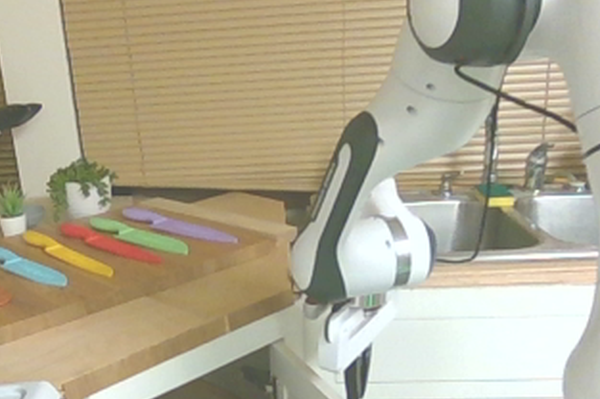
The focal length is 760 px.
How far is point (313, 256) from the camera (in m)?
0.90
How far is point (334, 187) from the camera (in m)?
0.84
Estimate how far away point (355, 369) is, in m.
1.10
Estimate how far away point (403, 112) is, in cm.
76.0
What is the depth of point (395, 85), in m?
0.76
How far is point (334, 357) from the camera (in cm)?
102.6
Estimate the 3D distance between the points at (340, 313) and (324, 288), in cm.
13.6
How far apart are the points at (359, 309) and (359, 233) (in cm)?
16.6
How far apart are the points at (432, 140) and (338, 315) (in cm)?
32.1
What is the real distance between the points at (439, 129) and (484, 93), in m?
0.05
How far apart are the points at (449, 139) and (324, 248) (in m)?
0.19
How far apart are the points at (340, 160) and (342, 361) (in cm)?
31.8
